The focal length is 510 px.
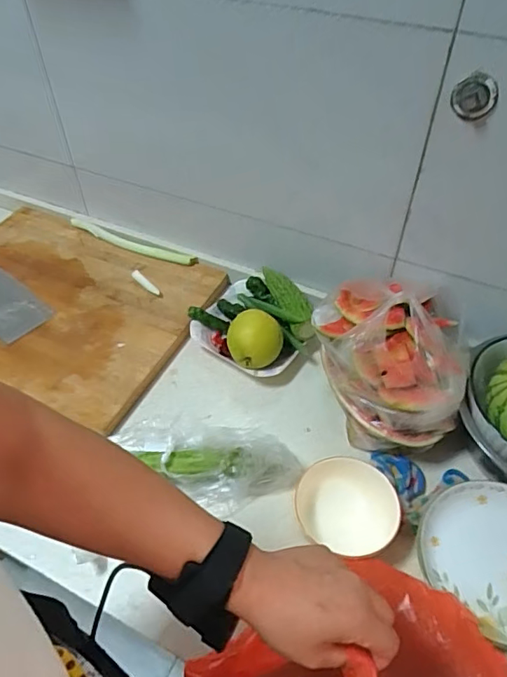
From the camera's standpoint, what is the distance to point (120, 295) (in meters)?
0.86

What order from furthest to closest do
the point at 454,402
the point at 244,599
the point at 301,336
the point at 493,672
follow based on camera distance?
the point at 301,336
the point at 454,402
the point at 493,672
the point at 244,599

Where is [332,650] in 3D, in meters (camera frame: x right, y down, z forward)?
(0.057, 0.222, 0.361)

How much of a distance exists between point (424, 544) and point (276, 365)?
1.020 ft

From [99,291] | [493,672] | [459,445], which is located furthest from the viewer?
[99,291]

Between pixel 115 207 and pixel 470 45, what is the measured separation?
2.196 feet

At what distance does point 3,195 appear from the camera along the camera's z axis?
41.77 inches

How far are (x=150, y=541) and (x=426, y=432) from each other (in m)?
0.40

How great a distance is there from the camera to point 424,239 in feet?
2.27

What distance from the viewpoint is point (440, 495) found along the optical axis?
24.11 inches

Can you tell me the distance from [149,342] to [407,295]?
0.40 meters

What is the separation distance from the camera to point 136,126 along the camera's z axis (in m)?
1.18

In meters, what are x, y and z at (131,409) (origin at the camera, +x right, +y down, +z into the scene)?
(-0.177, 0.103, 0.734)

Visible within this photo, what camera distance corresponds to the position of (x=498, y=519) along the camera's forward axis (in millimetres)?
612

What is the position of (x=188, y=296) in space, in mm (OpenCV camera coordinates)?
(-111, -72, 860)

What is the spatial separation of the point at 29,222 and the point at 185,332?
0.44 m

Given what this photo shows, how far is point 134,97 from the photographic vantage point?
1072 millimetres

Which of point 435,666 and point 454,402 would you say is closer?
point 435,666

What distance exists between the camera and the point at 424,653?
0.48m

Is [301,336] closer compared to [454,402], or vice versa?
[454,402]

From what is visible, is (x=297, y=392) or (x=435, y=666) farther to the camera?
(x=297, y=392)

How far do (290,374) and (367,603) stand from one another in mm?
437

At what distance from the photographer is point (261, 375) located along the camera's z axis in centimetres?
75.6
